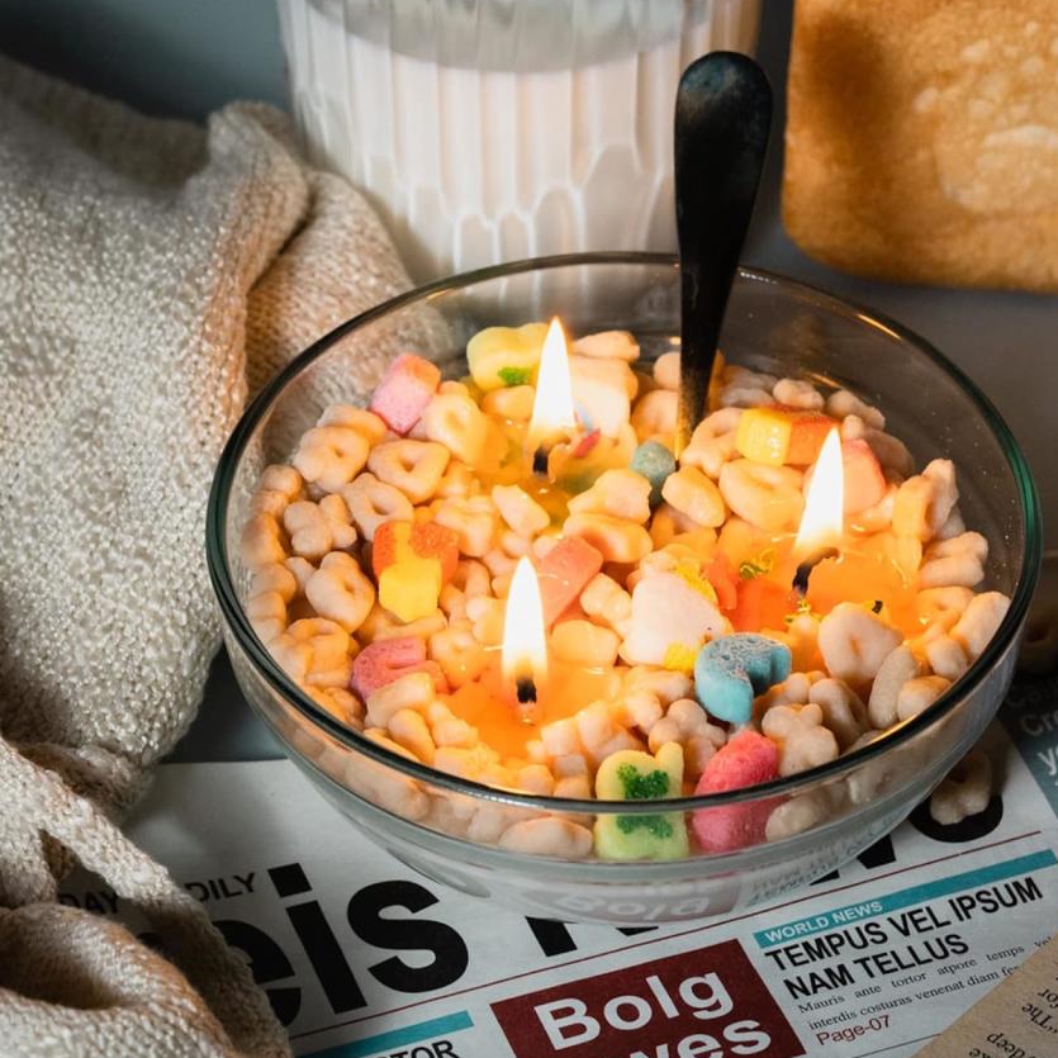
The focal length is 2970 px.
- Figure out the length of the wax cereal piece located at (736, 776). Round it.
- 2 cm
- Check whether the wax cereal piece located at (736, 776) measures more than 2.4 cm from side to side.
- No
- Check whether the width of the blue marshmallow located at (739, 673) is under 3 cm.
- Yes
